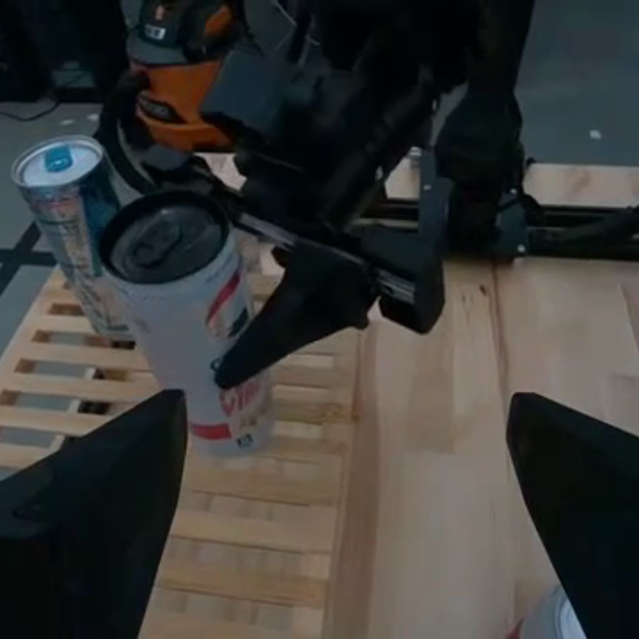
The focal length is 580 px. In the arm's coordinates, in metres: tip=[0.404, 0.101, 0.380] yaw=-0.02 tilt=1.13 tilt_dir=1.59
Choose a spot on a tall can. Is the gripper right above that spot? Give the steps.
Tall can: at (169, 249)
Going straight down, the gripper lands: below the image
Offset right in the image ≈ -0.068 m
Offset up in the image ≈ 0.116 m
Image right, in the arm's axes = (cos(yaw), sin(yaw)) = (cos(-0.02), sin(-0.02)) = (1.000, -0.020)
Image up, in the arm's axes = (-sin(yaw), cos(yaw)) = (0.020, 1.000)
Move = offset right · image right + offset up · image up = -0.068 · (1.000, -0.020) + 0.116 · (0.020, 1.000) = (-0.066, 0.117) m
New position = tip + move = (0.404, 0.101) + (-0.066, 0.117) = (0.338, 0.218) m
Length of the move = √((-0.066)² + 0.117²) = 0.134 m
Lined up (within 0.02 m)? 0.134 ≥ 0.02, so no
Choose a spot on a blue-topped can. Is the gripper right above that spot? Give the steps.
Blue-topped can: at (63, 171)
Going straight down, the gripper lands: below the image
Offset right in the image ≈ -0.154 m
Offset up in the image ≈ 0.224 m
Image right, in the arm's axes = (cos(yaw), sin(yaw)) = (cos(-0.02), sin(-0.02)) = (1.000, -0.020)
Image up, in the arm's axes = (-sin(yaw), cos(yaw)) = (0.020, 1.000)
Move = offset right · image right + offset up · image up = -0.154 · (1.000, -0.020) + 0.224 · (0.020, 1.000) = (-0.150, 0.227) m
New position = tip + move = (0.404, 0.101) + (-0.150, 0.227) = (0.254, 0.328) m
Length of the move = √((-0.150)² + 0.227²) = 0.272 m
Lined up (within 0.02 m)? 0.272 ≥ 0.02, so no
